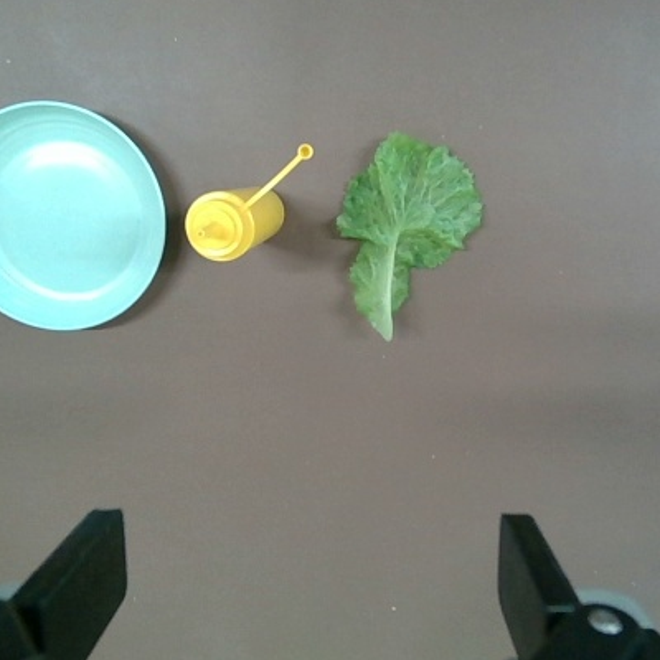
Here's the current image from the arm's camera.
Which way would a fan aimed from the yellow squeeze bottle near (x=230, y=220) at the green lettuce leaf push the air, left or right as seen by the camera? Right.
Pulling the yellow squeeze bottle near (x=230, y=220) toward the side edge of the photo it's farthest from: right or left? Right.
